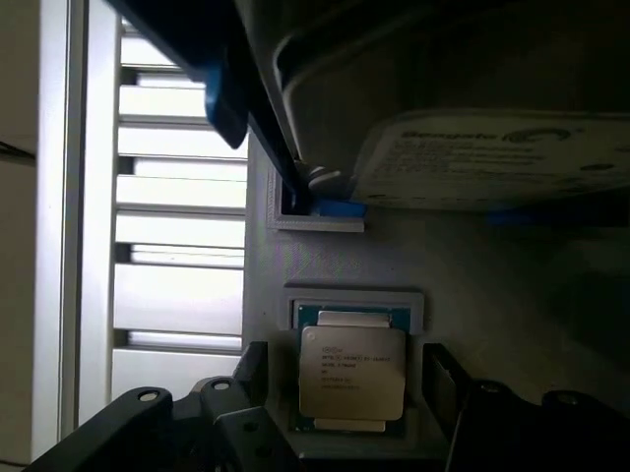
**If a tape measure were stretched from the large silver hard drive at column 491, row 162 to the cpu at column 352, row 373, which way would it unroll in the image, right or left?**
Left

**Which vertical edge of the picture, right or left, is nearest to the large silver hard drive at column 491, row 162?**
Right

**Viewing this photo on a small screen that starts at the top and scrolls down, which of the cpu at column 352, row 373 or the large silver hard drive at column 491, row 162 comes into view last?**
The cpu

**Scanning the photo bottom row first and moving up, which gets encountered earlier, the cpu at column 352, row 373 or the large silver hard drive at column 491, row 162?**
The cpu

